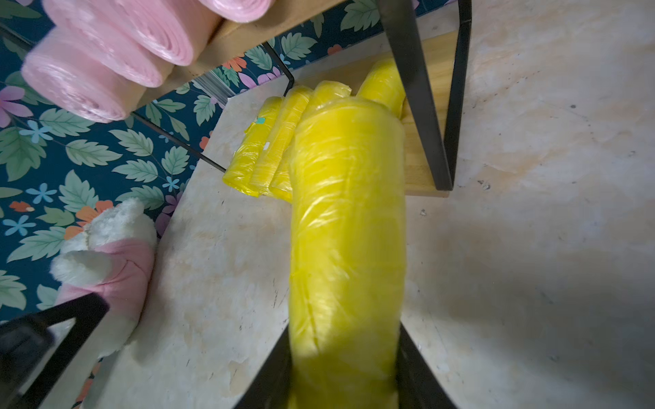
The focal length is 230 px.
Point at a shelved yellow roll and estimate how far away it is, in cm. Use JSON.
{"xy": [296, 100], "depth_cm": 28.2}
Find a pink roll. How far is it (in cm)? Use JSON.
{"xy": [85, 92], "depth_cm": 14.7}
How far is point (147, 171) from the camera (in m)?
0.49
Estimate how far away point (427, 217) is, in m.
0.21
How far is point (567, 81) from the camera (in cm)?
19.5
